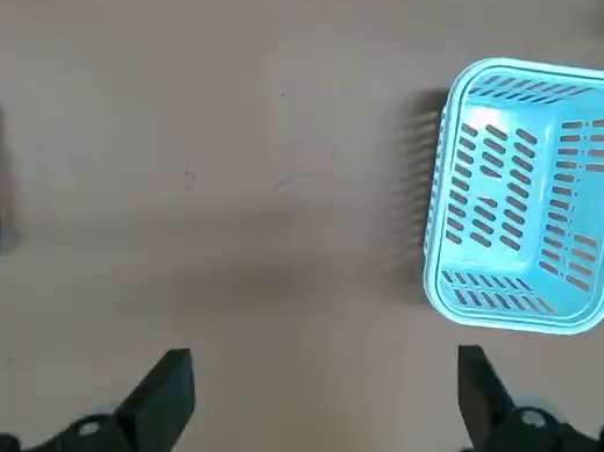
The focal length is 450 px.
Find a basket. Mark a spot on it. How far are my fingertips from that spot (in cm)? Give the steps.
Where the fingertips would meet: at (329, 350), depth ≈ 15.6 cm
Basket: at (528, 207), depth ≈ 60.4 cm
Forward = object depth − fingertip depth = 60.4 − 15.6 = 44.8 cm
Right of the fingertips ≈ 24.3 cm
Down from the fingertips ≈ -3.5 cm
Total distance = √(forward² + right² + down²) = √(44.8² + 24.3² + (-3.5)²) = 51.1 cm
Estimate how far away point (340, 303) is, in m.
0.614
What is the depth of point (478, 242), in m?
0.610
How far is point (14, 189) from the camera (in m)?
0.588
